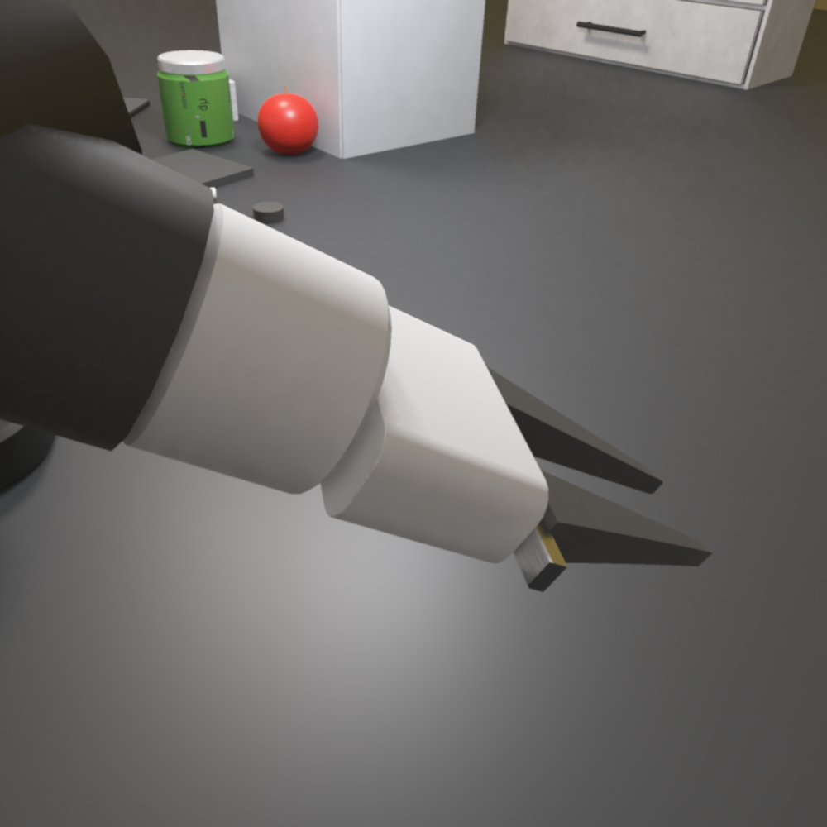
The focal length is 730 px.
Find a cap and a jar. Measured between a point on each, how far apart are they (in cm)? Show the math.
Cap: pixel (268, 212), depth ≈ 72.5 cm
Jar: pixel (195, 98), depth ≈ 88.9 cm
Gap across the image ≈ 22.1 cm
Depth gap = 88.9 - 72.5 = 16.4 cm
Distance = √(gap across the image² + depth gap²) = √(22.1² + 16.4²) = 27.5 cm
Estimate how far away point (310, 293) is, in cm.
16.5
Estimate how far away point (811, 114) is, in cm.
121.2
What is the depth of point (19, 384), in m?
0.14
